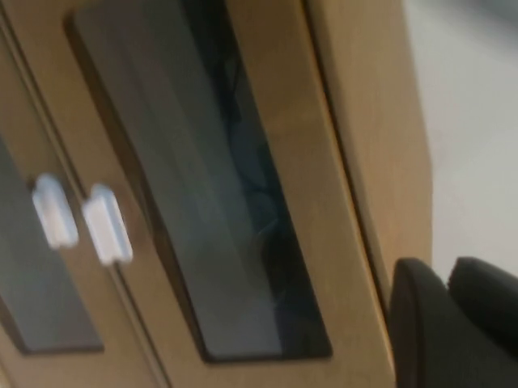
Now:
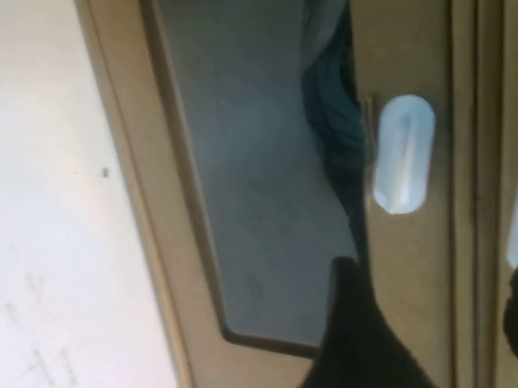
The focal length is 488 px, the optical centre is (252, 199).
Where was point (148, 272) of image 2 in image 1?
out of view
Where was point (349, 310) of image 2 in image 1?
on the gripper
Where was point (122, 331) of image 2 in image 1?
out of view
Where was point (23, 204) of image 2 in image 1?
out of view
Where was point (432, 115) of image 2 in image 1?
[57, 193]
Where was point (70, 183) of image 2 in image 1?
out of view
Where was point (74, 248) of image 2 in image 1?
out of view
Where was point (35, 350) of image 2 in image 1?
out of view
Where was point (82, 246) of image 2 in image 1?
out of view
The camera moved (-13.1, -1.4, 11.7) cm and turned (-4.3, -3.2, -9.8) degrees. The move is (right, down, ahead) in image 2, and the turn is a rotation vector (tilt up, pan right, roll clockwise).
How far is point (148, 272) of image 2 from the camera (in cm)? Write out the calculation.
Match in image 1: out of view, so can't triangulate
Depth by eye ≈ 22.8 cm
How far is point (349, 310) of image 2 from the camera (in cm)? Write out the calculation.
Match in image 1: it moves with the camera, so can't triangulate
Depth by eye ≈ 8.7 cm
